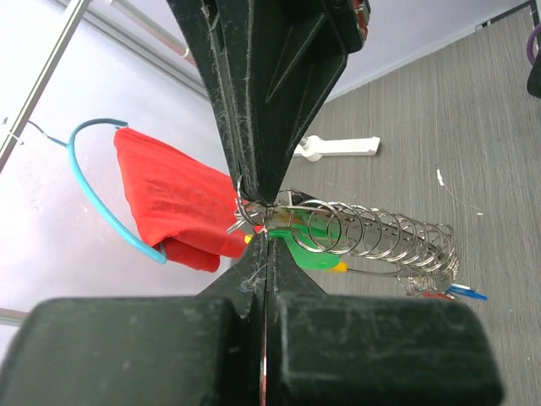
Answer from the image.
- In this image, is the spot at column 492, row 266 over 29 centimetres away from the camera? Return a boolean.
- true
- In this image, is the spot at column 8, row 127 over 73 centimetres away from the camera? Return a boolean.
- false
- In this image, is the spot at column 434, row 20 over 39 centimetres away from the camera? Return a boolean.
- true
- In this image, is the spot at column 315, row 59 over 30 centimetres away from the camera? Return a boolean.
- false
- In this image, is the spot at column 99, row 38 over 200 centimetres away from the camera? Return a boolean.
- false
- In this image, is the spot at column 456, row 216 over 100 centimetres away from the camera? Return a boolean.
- false
